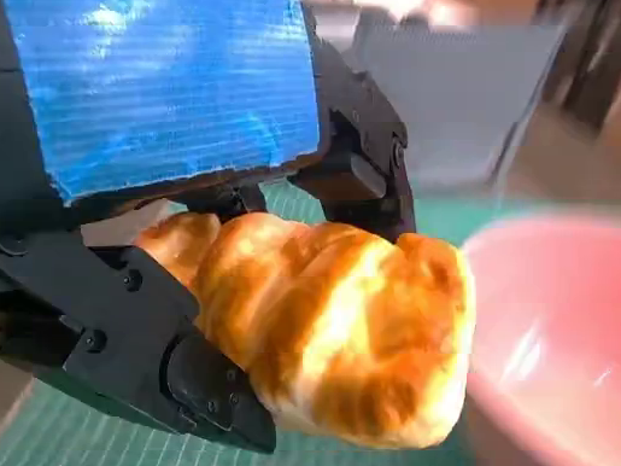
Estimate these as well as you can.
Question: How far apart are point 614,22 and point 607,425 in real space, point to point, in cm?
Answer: 247.0 centimetres

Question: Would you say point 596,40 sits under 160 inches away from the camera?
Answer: Yes

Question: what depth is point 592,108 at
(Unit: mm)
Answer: 2246 millimetres

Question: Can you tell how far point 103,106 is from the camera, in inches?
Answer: 2.4 inches

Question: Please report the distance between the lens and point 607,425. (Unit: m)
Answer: 0.260 metres

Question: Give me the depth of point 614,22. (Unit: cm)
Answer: 212.3 centimetres

